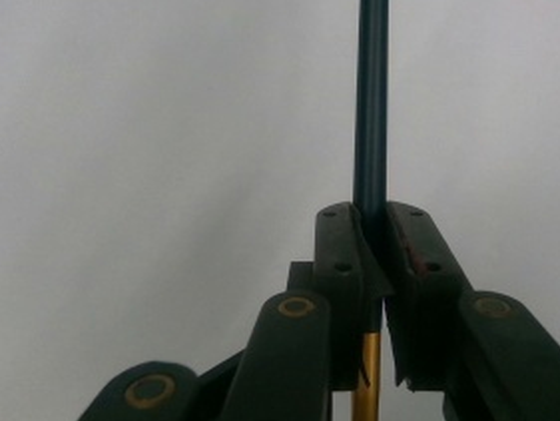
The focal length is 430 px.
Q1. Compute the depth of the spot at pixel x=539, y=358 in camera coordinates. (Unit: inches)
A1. 2.2 inches

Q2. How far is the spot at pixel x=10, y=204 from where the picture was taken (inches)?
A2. 7.3 inches

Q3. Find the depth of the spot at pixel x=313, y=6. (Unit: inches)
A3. 6.7 inches

